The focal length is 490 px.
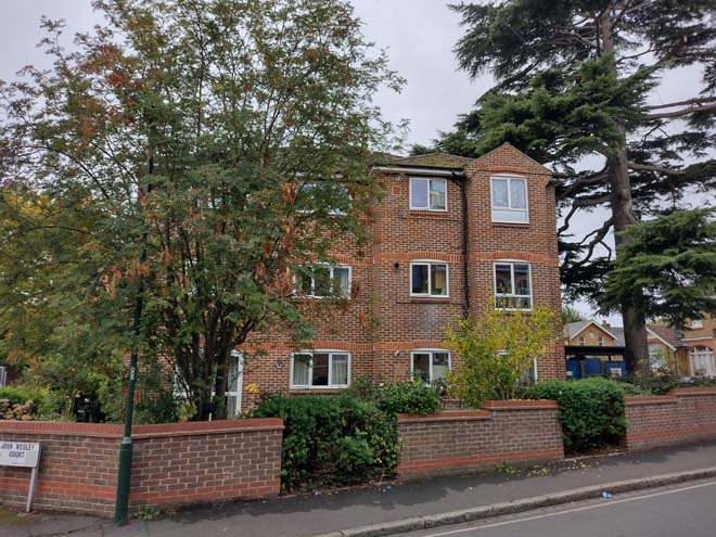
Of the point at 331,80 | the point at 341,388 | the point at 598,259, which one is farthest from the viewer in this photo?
the point at 598,259

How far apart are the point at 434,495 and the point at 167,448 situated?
4103mm

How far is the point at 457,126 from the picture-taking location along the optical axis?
2427cm

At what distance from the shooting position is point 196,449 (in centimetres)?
700

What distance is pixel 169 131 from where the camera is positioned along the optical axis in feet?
24.5

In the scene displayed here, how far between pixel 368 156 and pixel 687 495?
25.2ft

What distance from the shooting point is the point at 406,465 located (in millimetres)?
8492

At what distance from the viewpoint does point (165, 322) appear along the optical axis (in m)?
7.46

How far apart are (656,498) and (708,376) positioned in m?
7.86

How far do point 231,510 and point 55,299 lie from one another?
3744 mm

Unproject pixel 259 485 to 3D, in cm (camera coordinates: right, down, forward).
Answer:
(-149, 329, 737)

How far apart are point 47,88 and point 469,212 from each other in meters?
13.3

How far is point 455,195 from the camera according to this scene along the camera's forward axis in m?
17.8

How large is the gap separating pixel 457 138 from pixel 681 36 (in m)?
9.84

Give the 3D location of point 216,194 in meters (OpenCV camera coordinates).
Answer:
(-2.09, -1.09, 7.18)

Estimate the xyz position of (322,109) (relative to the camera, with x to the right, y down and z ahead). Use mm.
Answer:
(-598, -2706, 8242)

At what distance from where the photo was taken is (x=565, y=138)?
60.0ft

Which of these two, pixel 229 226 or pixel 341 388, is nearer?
pixel 229 226

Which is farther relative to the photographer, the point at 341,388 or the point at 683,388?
the point at 341,388

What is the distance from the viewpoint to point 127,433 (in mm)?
6535

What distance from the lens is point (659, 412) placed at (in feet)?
36.8

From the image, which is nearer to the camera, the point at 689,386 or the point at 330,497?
the point at 330,497

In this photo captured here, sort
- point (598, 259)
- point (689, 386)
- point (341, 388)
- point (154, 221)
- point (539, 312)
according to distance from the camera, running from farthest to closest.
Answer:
1. point (598, 259)
2. point (341, 388)
3. point (689, 386)
4. point (539, 312)
5. point (154, 221)
